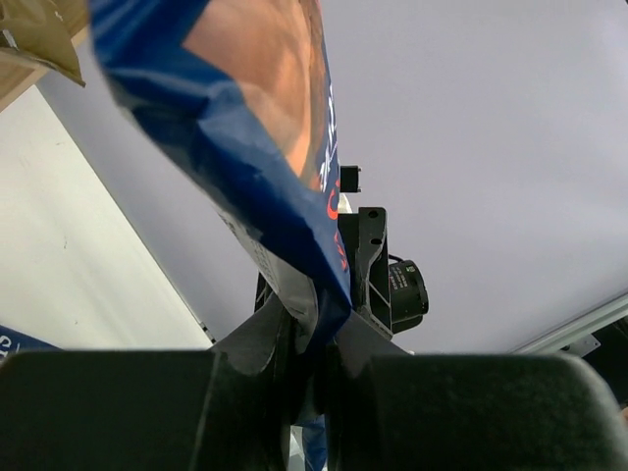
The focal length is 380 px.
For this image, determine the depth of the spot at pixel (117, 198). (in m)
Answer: 0.780
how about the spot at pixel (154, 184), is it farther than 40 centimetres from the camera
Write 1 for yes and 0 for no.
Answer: 1
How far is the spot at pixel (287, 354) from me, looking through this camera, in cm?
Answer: 9.2
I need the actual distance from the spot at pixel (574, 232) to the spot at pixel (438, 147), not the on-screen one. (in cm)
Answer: 31.2
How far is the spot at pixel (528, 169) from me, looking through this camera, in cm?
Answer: 72.0
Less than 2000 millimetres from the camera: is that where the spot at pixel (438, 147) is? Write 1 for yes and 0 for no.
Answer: 1
